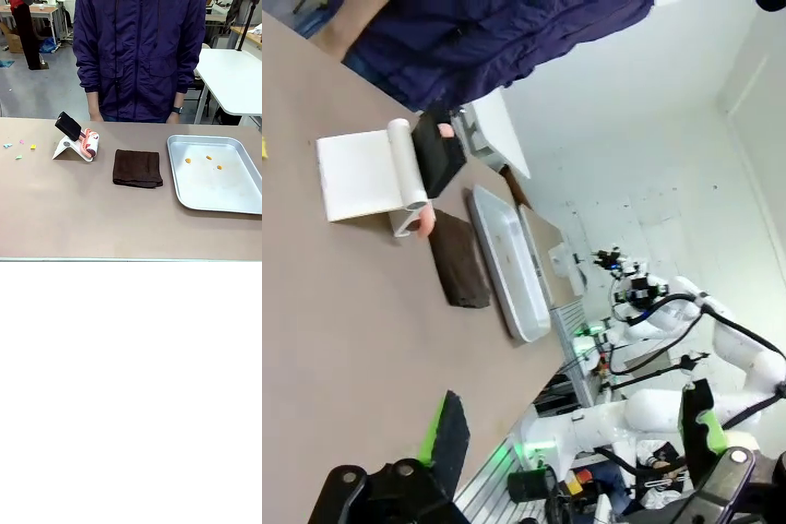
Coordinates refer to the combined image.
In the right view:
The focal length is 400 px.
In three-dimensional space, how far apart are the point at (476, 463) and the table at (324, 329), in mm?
About 288 mm
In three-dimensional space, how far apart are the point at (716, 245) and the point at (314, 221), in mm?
About 3769 mm
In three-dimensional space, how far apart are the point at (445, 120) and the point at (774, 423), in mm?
About 4316 mm
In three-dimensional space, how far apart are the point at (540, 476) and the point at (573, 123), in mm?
About 3334 mm
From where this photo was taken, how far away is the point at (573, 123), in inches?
About 141.3 in
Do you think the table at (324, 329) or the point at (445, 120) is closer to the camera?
The table at (324, 329)
